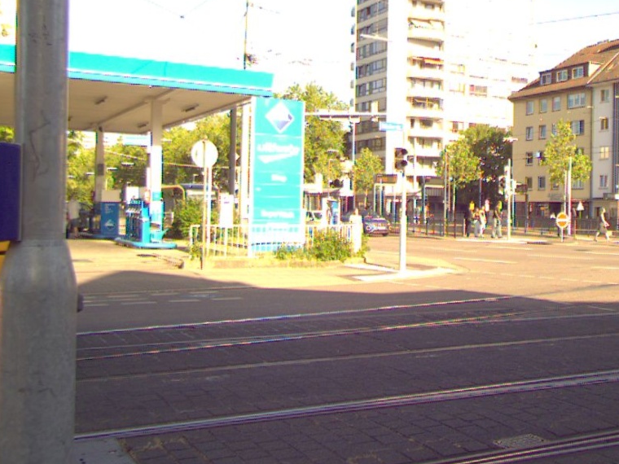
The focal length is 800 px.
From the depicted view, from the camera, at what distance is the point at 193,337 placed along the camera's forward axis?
27.4ft

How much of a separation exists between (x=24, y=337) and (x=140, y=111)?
24.7m

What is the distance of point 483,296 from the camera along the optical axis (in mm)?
11766

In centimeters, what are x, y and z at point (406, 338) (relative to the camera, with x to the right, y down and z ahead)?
(98, 103, 809)

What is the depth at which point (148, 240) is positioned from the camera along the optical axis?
25.7 metres

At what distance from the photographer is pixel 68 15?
1750mm

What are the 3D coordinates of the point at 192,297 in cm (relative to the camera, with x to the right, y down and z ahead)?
(-169, 93, 1210)

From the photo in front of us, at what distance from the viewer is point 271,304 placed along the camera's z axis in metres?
11.0

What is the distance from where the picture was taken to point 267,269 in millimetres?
17234

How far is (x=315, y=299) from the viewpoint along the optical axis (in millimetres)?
11966

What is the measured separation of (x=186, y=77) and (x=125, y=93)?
14.0 ft

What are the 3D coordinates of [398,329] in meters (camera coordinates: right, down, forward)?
(0.98, 1.01, 8.64)

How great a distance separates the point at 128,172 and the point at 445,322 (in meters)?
20.8

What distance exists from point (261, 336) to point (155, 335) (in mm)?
1079

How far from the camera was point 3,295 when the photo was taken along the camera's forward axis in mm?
6604

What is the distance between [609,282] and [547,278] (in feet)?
3.94

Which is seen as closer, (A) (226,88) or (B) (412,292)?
(B) (412,292)

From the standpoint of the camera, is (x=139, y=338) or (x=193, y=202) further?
(x=193, y=202)

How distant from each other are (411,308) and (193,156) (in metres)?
8.84

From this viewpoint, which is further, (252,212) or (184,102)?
(184,102)

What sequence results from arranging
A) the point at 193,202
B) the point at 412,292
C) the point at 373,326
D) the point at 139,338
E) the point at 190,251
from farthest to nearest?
the point at 193,202 → the point at 190,251 → the point at 412,292 → the point at 373,326 → the point at 139,338

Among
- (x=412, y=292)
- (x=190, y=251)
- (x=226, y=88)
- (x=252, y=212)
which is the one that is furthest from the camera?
(x=226, y=88)

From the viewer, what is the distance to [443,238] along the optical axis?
3537cm
